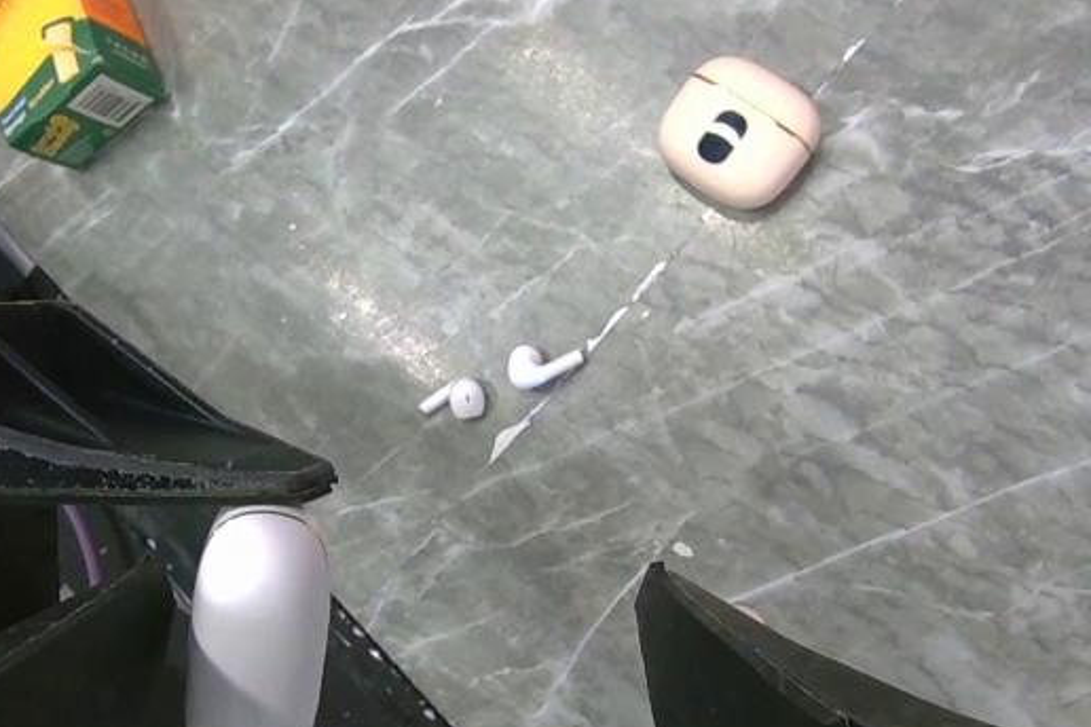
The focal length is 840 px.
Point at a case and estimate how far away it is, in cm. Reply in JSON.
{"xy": [256, 647], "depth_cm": 13.7}
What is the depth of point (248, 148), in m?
0.407
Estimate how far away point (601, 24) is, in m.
0.336
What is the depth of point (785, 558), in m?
0.323
